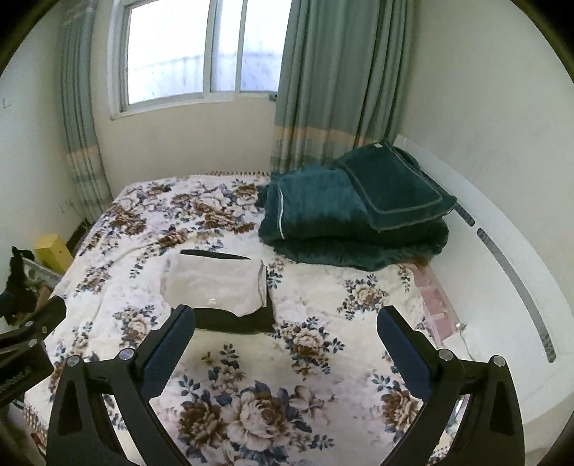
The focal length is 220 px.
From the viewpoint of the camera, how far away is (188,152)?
141.9cm

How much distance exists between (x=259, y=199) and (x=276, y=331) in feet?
2.259

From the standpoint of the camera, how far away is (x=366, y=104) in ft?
3.918

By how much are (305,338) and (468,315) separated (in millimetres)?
737

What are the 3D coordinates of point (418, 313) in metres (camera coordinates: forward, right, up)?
(0.740, 0.521, -0.270)

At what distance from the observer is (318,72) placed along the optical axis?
1.078m

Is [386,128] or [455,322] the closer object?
[455,322]

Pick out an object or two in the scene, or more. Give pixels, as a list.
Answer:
- white headboard (502, 258)

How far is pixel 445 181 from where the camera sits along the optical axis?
2.994 feet

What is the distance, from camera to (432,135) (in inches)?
38.10

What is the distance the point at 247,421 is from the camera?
423 millimetres

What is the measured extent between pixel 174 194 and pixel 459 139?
1571 millimetres

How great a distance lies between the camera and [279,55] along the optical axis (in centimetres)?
111.9

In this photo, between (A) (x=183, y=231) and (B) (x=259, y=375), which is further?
(A) (x=183, y=231)

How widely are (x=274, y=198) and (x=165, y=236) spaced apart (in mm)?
515

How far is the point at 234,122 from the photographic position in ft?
4.346

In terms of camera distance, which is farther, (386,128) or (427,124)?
(386,128)

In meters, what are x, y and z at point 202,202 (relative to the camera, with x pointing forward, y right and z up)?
(1.092, -0.444, 0.221)
